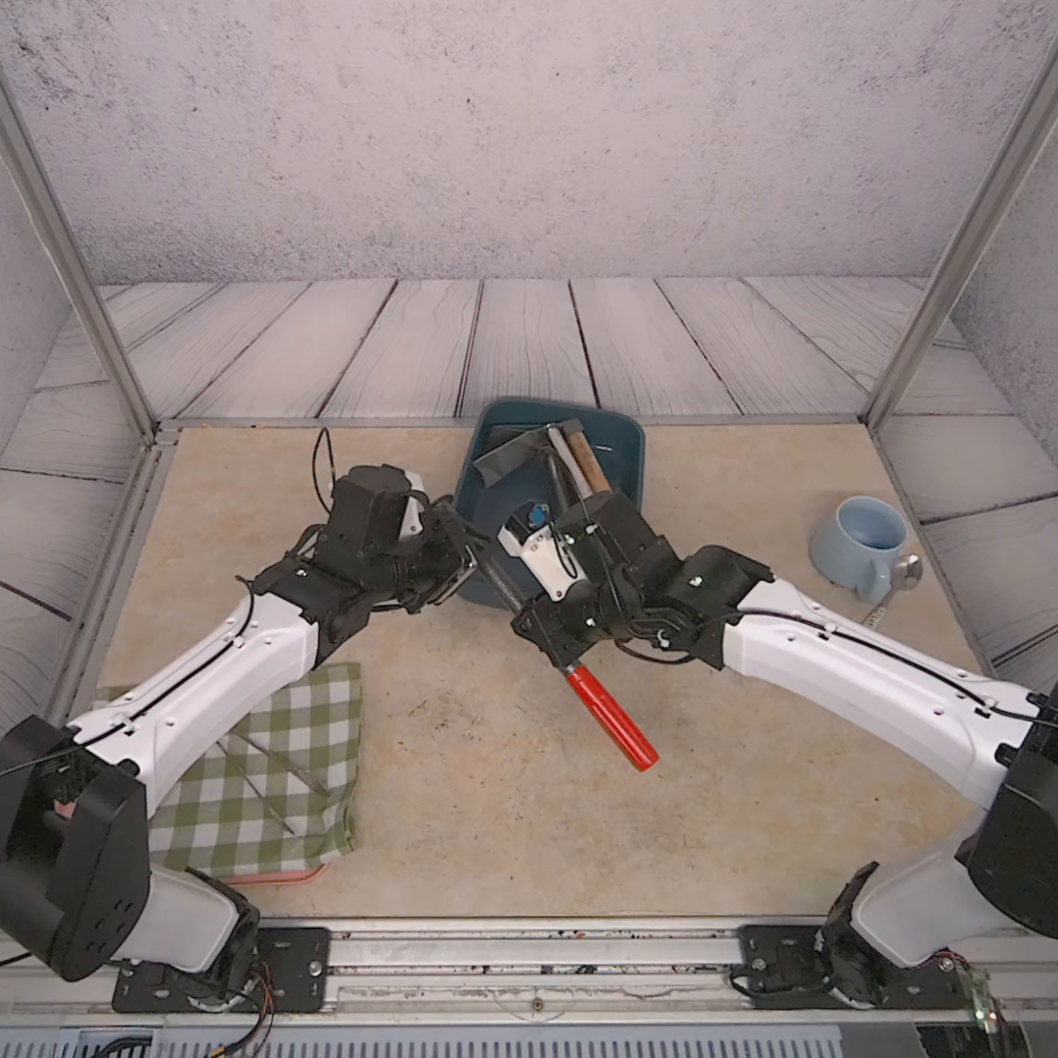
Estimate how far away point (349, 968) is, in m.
0.760
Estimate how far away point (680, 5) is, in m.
0.821
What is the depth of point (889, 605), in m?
1.015
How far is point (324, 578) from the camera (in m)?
0.628
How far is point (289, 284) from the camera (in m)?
1.084
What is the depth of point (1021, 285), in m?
0.939
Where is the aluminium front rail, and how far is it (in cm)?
(1040, 965), 76.5 cm
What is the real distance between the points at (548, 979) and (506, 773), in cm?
20.1
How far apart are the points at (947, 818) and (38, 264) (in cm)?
126.6
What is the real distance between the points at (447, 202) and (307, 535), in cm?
53.7
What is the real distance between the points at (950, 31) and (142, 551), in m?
1.172
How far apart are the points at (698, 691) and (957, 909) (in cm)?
40.8
